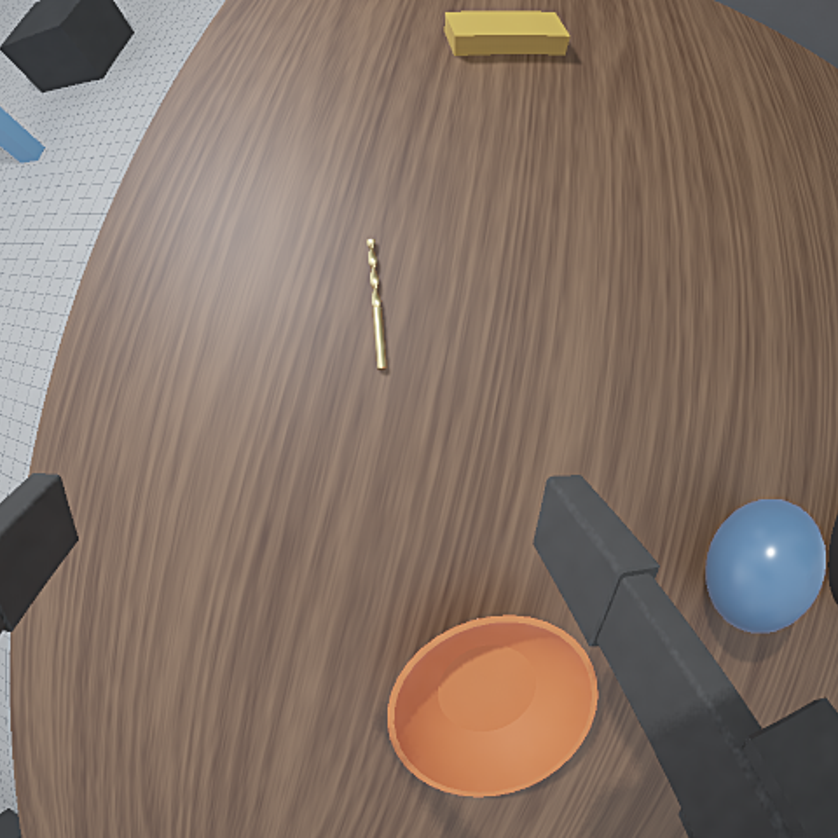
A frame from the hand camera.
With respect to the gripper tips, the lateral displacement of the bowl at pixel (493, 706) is 0.084 m right.
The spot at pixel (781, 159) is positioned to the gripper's right.
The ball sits 0.200 m from the gripper's fingertips.
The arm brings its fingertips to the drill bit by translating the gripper 0.027 m right, 0.021 m up and 0.156 m forward.
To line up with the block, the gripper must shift right.
